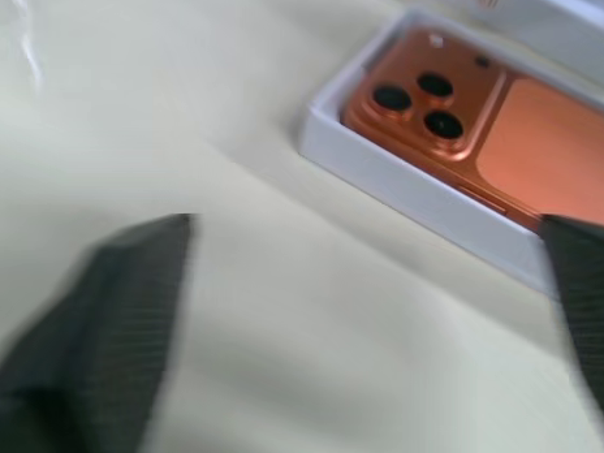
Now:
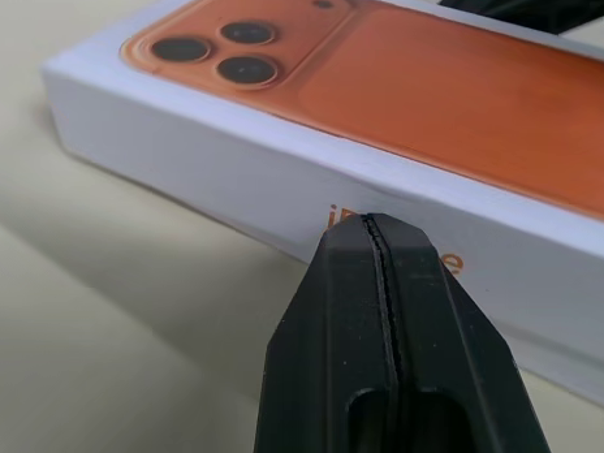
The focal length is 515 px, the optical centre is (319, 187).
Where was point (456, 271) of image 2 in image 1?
hidden
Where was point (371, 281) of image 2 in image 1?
on the gripper
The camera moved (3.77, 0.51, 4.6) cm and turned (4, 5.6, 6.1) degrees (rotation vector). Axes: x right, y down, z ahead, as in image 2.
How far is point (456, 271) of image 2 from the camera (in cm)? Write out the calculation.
Same point in image 1: hidden, so can't triangulate
Depth ≈ 10.1 cm
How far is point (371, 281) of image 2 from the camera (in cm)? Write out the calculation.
Same point in image 1: it moves with the camera, so can't triangulate
Depth ≈ 7.0 cm
